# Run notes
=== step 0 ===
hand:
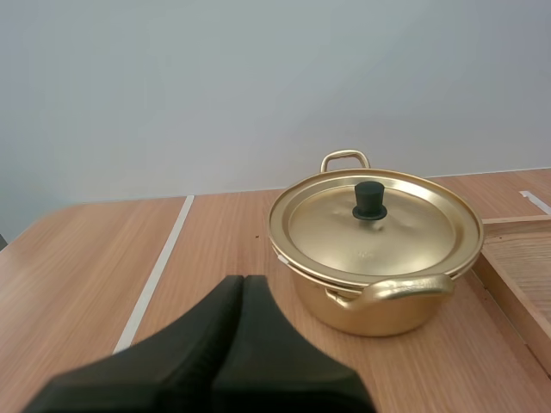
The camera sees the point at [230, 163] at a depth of 47.3 centimeters.
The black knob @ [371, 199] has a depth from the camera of 26.2 centimeters.
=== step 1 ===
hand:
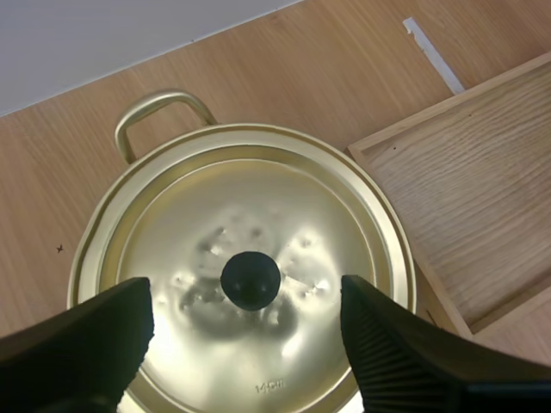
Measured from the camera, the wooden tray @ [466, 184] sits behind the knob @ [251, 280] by 12.0 centimeters.
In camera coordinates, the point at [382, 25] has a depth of 30.3 centimeters.
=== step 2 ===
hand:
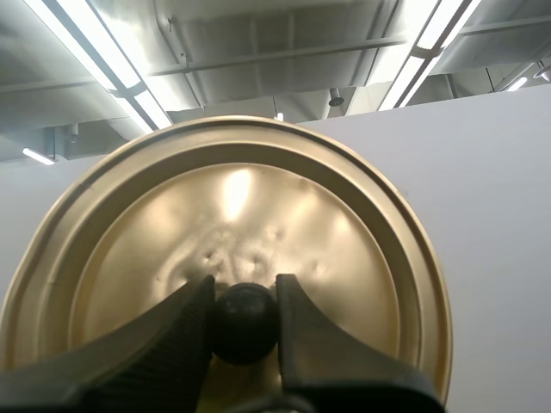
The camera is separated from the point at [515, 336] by 39.1 centimeters.
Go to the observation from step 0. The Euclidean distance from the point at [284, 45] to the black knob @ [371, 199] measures 23.0 centimeters.
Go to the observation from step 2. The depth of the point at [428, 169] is 43.9 centimeters.
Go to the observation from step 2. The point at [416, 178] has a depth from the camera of 43.5 centimeters.
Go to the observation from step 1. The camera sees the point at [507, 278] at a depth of 24.5 centimeters.
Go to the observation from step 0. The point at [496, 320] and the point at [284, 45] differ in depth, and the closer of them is the point at [496, 320].
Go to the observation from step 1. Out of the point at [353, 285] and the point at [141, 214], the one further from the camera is the point at [141, 214].
